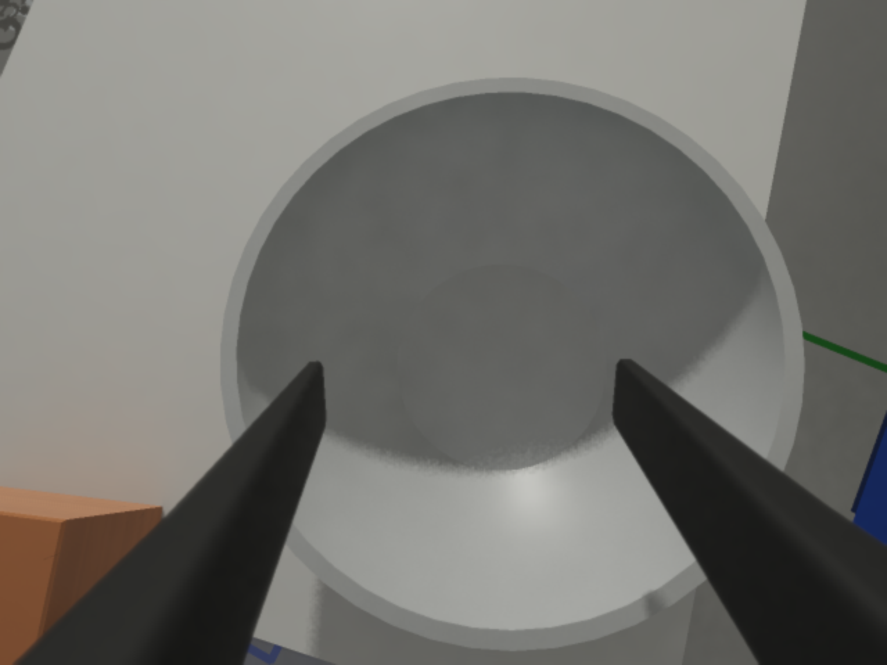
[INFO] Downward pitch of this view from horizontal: 77°
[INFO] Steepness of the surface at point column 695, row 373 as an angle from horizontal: 47°
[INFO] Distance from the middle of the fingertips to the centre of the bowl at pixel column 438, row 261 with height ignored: 0.7 inches
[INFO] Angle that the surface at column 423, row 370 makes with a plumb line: 90°
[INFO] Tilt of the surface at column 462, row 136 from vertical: 30°
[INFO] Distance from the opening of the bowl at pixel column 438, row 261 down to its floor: 1.8 inches
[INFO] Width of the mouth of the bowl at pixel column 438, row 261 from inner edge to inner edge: 5.7 inches
